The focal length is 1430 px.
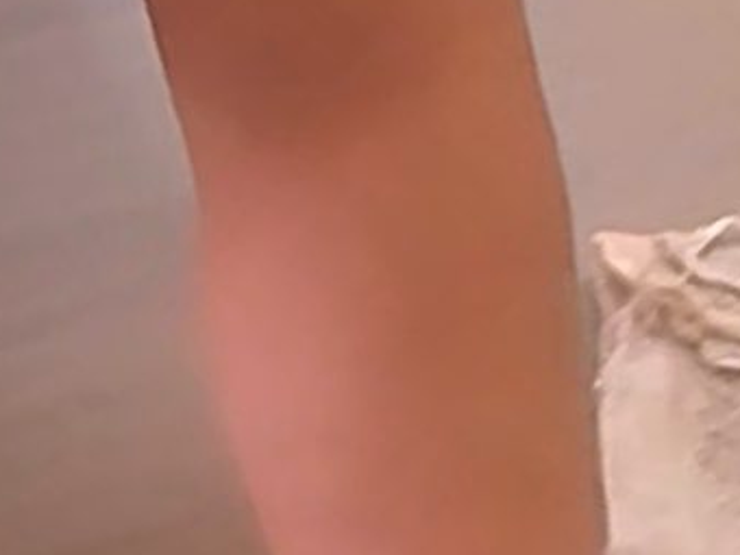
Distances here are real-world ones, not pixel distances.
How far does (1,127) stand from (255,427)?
236 millimetres

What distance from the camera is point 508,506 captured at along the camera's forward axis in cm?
30.3

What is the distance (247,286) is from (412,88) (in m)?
0.06

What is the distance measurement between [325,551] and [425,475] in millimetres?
33

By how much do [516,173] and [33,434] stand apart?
206 mm

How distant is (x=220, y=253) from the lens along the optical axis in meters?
0.34

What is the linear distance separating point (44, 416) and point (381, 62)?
0.21 meters

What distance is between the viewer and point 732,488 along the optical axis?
425 mm

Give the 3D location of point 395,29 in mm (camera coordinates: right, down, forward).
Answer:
(5, -51, 297)

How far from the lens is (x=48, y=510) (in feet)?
1.43

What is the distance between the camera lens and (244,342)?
0.33 m

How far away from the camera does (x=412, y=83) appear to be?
0.30 meters

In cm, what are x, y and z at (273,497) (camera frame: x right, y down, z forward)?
(-2.2, 5.1, 33.1)

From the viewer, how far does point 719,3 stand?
1.924ft

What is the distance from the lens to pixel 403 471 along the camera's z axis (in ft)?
1.00

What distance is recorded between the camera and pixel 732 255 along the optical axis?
469 mm

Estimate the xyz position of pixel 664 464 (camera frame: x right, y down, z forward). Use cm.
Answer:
(8.7, 5.5, 42.3)
